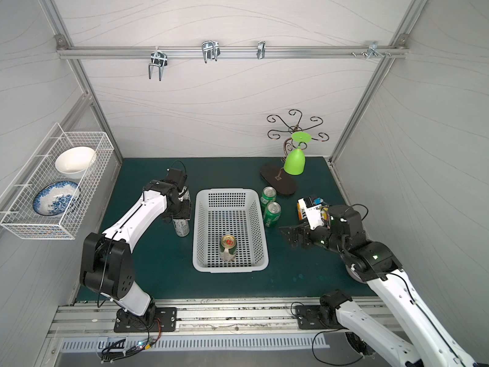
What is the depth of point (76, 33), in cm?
80.3
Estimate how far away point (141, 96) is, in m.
0.985
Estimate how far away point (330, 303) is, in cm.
65.7
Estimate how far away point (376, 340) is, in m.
0.532
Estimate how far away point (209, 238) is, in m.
0.940
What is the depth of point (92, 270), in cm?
45.5
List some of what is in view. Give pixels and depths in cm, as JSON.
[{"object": "gold top green can", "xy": [228, 244], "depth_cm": 80.8}, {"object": "green can front", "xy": [273, 210], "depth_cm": 91.0}, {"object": "green can", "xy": [269, 194], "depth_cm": 96.1}, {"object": "aluminium base rail", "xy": [63, 321], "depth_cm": 75.8}, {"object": "right base cable", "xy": [312, 346], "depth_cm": 67.7}, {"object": "black metal cup stand", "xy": [283, 181], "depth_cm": 113.9}]
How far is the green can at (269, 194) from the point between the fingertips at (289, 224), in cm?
24.6
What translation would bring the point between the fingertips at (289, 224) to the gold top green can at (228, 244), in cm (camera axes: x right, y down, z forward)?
-19.6, 8.5, 7.8
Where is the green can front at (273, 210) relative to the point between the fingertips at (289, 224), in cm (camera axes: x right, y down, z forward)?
-1.0, -2.4, 18.1
